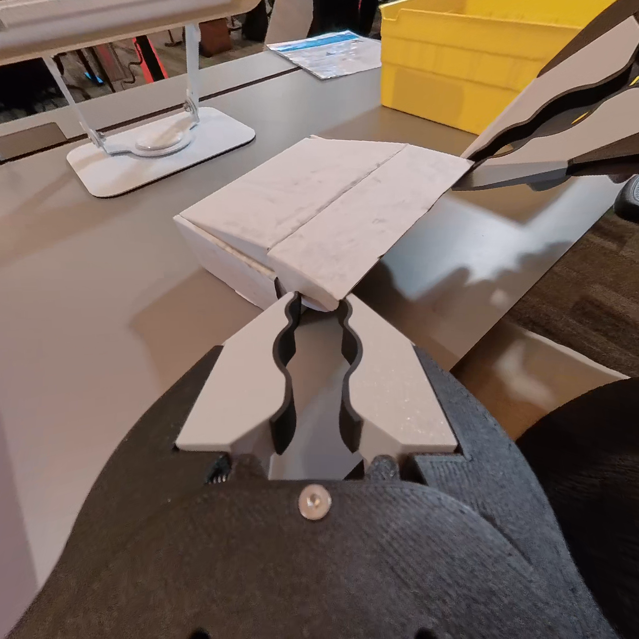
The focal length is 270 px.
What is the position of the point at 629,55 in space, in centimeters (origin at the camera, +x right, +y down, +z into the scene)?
(16.2, -13.8, 14.0)

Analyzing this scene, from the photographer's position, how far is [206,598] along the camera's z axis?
4.0 centimetres

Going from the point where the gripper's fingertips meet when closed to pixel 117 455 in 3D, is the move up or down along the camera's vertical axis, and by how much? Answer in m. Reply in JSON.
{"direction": "down", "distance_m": 0.045}

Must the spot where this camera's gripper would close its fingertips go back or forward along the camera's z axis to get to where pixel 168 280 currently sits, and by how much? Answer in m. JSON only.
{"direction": "forward", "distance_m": 0.082}

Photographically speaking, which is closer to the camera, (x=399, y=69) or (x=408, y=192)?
(x=408, y=192)

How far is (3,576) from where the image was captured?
129 millimetres

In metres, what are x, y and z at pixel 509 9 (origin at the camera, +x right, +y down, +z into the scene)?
(0.276, -0.450, 0.389)

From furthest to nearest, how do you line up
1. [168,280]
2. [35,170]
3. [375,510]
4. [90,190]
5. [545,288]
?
[545,288] > [35,170] > [90,190] > [168,280] > [375,510]

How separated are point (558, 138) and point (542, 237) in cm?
11.0

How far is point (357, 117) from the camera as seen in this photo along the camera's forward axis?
40.1 centimetres

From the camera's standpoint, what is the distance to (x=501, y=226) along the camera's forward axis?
9.89 inches

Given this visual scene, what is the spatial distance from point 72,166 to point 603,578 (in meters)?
0.591

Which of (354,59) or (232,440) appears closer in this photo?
(232,440)

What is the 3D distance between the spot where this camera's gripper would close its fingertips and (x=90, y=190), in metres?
0.345

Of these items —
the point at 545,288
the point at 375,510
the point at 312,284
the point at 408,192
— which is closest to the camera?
the point at 375,510

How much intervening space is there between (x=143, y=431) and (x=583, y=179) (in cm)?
42.8

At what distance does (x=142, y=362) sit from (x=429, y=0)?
22.88 inches

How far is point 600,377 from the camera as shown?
0.249m

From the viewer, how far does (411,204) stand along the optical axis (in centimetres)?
16.0

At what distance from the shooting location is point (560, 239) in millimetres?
237

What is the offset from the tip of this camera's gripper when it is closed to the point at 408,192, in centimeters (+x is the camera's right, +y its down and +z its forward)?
(5.5, -6.4, 1.3)

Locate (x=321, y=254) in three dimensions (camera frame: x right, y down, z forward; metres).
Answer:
(0.001, -0.034, 0.141)

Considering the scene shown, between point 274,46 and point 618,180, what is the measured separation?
0.768 metres

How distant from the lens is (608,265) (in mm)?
1155

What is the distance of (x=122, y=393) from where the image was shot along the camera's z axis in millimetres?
178

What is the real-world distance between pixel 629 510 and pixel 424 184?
0.651ft

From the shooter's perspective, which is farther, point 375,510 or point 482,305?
point 482,305
